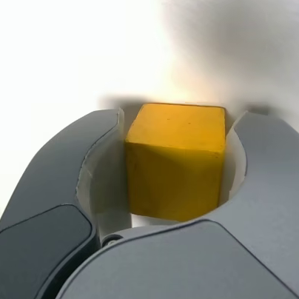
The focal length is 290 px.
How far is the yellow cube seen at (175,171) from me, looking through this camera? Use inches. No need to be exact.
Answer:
5
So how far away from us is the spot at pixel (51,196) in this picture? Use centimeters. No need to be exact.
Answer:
8
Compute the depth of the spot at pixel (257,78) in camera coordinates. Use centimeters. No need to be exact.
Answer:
13
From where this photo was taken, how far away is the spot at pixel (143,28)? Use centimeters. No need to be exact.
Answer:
13
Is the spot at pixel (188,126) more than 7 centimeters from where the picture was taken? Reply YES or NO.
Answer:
YES.
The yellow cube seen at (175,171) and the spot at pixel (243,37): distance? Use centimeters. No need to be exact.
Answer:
7
